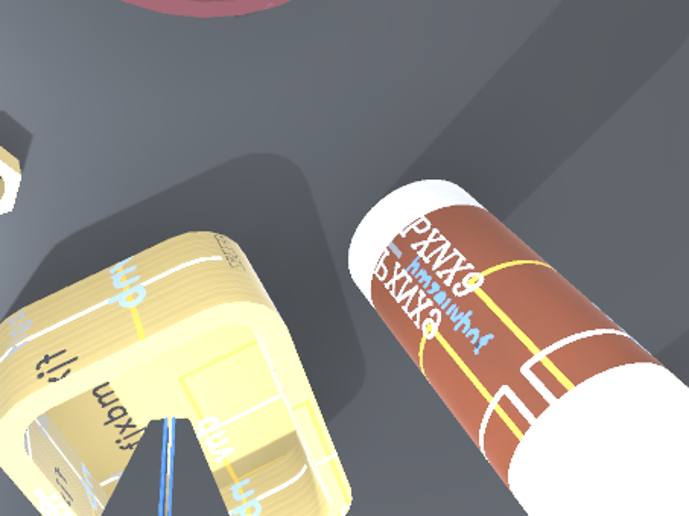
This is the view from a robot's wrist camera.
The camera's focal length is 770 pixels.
the bottle located at <543, 382> side relative to gripper (left/right):
right
TCP lateral offset to pixel <533, 26>:
97 millimetres right
the bottle located at <543, 382> distance from lens:
164 millimetres
the tray located at <177, 384> depth along approach from fingertips:
71 millimetres
fingertips to pixel <533, 26> along approach axis:
105 millimetres
